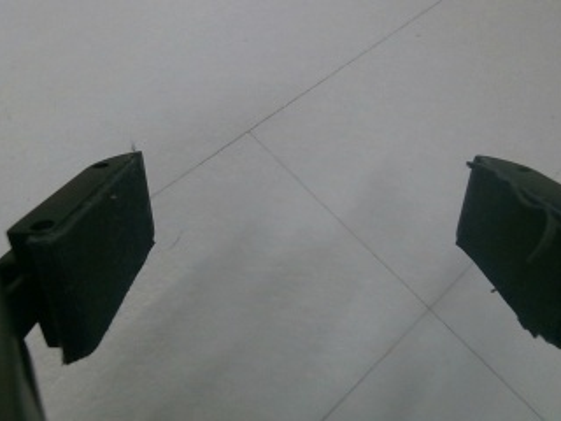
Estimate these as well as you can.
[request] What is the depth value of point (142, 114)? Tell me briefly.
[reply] Point (142, 114) sits about 0.153 m away.
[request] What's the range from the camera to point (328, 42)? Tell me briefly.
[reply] I'd estimate 0.170 m.
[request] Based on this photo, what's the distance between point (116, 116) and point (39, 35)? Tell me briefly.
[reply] Close to 0.064 m.
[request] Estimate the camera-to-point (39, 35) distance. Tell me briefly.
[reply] 0.172 m or so.
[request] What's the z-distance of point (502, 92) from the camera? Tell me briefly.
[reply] Somewhere near 0.158 m.
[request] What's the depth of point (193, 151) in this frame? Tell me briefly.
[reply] About 0.145 m from the camera.
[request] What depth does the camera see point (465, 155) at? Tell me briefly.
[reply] 0.145 m, roughly.
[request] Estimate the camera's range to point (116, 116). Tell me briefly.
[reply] Maybe 0.152 m.
